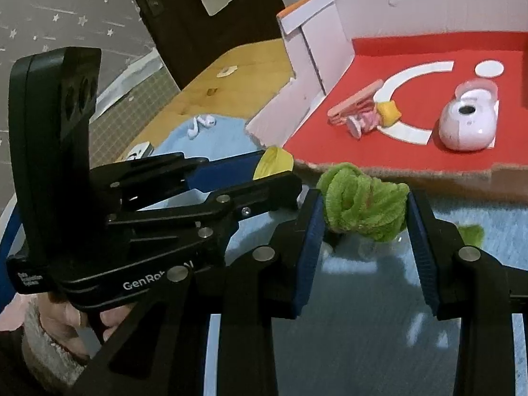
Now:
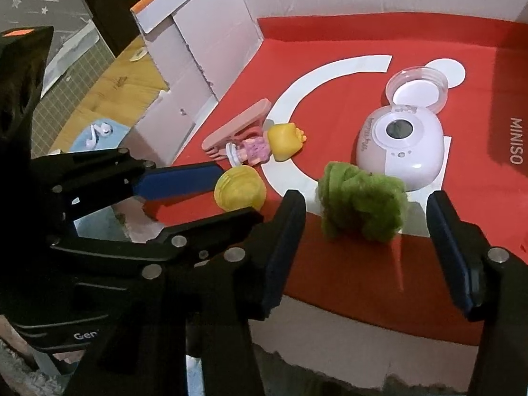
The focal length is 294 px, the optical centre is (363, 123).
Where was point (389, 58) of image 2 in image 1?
[452, 62]
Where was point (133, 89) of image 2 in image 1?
[228, 94]
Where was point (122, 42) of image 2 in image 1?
[185, 72]
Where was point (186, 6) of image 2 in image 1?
[309, 22]
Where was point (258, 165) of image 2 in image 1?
[373, 125]
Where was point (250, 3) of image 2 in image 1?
[347, 27]
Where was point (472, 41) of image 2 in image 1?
[506, 48]
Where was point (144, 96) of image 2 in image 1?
[244, 99]
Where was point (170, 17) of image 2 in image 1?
[299, 28]
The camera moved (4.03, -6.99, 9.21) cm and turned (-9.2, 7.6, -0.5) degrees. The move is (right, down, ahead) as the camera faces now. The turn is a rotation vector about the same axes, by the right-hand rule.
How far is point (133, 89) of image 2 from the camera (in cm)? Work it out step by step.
Match in image 1: (228, 94)
Lens distortion: too large to triangulate
Estimated depth ≈ 31.4 cm
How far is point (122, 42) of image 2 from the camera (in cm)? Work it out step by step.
Match in image 1: (185, 72)
Lens distortion: too large to triangulate
Estimated depth ≈ 82.4 cm
